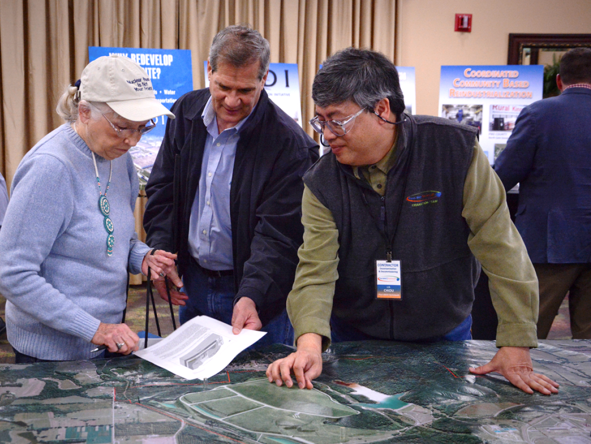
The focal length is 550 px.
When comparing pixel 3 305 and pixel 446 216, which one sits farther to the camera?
pixel 3 305

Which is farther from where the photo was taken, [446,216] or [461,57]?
[461,57]

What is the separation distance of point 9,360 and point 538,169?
3.03 m

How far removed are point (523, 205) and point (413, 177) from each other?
5.25ft

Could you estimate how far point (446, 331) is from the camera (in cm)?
155

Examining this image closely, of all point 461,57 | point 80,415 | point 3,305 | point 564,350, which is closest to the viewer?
point 80,415

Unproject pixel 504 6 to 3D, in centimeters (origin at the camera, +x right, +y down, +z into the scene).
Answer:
(200, -206, 528)

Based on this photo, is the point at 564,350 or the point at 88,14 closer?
the point at 564,350

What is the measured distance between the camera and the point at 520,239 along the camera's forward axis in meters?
1.39

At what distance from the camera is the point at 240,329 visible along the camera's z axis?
4.79 feet

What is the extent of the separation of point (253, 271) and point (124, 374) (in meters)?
0.52

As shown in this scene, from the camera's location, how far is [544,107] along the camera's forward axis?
265 cm

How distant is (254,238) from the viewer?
5.74ft

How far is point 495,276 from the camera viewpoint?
1.35 m

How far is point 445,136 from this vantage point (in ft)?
4.70

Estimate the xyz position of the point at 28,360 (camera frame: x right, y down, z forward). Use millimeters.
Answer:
(-696, 362, 1426)

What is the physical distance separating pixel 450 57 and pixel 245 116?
4.09 meters

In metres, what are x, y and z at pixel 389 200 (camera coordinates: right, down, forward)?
(0.25, -0.06, 1.44)

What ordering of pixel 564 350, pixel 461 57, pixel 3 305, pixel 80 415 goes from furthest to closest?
pixel 461 57 → pixel 3 305 → pixel 564 350 → pixel 80 415

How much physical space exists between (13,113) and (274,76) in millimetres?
2183

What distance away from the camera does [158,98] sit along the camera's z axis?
433 cm

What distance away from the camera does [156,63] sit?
4.38 meters

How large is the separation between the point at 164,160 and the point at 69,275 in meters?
0.71
